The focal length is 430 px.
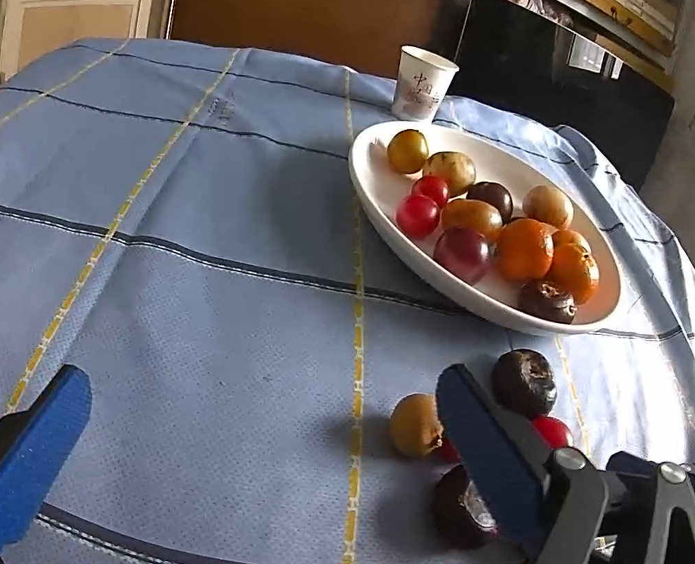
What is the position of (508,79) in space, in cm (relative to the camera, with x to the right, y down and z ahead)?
(54.0, -62.1, 117.7)

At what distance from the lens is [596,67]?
114.4cm

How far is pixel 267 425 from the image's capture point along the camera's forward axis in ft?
0.607

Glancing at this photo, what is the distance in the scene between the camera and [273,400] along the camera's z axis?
0.195 meters

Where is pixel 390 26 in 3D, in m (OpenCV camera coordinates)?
(0.166, -0.770, 1.133)

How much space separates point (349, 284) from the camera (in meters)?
0.263

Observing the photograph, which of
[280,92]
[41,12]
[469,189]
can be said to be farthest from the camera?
[41,12]

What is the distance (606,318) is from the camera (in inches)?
10.33

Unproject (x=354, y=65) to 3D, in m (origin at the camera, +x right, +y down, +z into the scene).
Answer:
(0.043, -0.670, 1.206)

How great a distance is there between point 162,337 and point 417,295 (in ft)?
0.523

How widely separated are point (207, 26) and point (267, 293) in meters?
1.184

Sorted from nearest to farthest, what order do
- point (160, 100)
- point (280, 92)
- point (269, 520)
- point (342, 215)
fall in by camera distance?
point (269, 520), point (342, 215), point (160, 100), point (280, 92)

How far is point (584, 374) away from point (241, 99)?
417 millimetres

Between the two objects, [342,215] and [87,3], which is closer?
[342,215]

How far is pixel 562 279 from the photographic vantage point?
0.287m

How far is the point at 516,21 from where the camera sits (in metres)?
1.054

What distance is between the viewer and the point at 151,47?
1.568ft

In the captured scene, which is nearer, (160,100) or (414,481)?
(414,481)

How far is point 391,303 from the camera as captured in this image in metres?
0.263

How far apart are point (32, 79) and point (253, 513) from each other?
0.474 meters

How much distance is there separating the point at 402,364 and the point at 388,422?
0.126 feet

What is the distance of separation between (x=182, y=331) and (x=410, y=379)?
0.123 m

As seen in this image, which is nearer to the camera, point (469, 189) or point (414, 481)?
point (414, 481)
